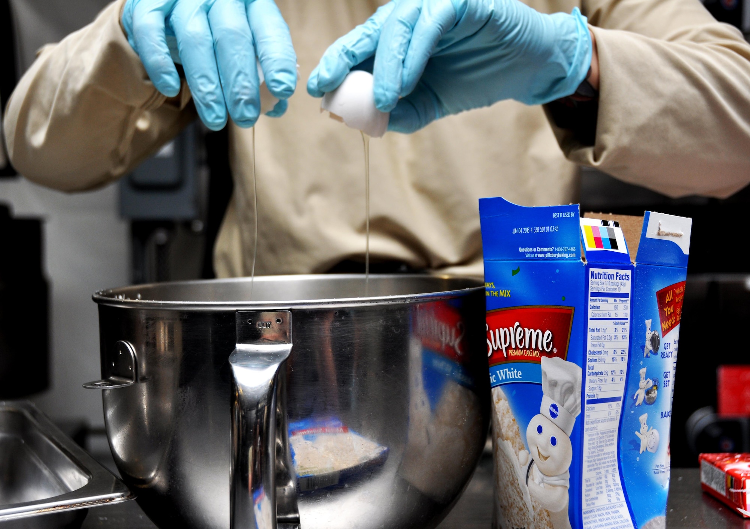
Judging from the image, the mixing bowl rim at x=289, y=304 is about 21.6 cm long.
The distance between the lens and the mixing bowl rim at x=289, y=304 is 44.2 cm.
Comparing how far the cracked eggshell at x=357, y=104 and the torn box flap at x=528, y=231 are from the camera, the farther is the cracked eggshell.
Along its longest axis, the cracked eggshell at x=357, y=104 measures 4.8 cm.
